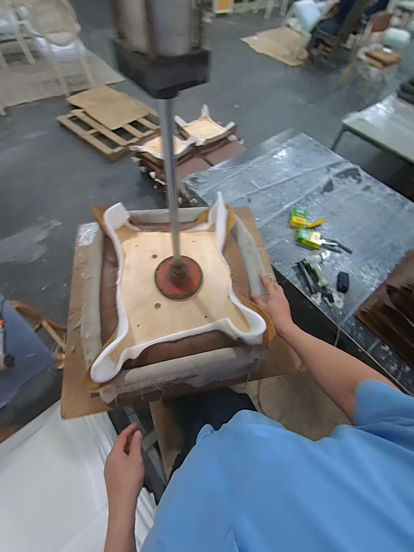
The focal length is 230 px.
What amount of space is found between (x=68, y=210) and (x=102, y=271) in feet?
5.990

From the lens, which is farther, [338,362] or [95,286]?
[95,286]

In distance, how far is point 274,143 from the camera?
1.717 m

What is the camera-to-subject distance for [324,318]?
106.4 centimetres

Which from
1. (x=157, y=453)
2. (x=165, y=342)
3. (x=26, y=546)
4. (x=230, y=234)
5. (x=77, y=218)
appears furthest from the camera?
(x=77, y=218)

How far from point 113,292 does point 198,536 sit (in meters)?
0.570

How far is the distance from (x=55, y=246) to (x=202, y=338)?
1.998 meters

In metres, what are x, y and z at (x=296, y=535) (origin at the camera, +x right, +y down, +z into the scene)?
(0.069, 0.202, 0.175)

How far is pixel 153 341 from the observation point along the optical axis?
1.963 ft

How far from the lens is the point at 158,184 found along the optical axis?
2277 millimetres

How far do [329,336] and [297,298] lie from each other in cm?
23.0

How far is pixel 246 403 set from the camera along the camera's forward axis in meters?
0.587

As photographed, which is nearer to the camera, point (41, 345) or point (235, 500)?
point (235, 500)

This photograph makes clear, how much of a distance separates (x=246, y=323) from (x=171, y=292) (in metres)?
0.237

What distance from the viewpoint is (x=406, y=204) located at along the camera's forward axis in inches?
53.07

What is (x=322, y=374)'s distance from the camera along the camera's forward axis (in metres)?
0.447

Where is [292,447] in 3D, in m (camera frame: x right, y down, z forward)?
(0.095, 0.191, 0.251)

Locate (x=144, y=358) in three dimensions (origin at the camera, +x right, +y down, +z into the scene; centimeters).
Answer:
(-15.9, 21.0, 57.5)

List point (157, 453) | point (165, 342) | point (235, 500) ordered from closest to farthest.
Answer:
point (235, 500) < point (165, 342) < point (157, 453)

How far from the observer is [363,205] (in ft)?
4.473

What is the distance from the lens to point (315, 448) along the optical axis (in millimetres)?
240

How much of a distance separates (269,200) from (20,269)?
2063 millimetres

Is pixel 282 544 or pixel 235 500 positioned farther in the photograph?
pixel 235 500
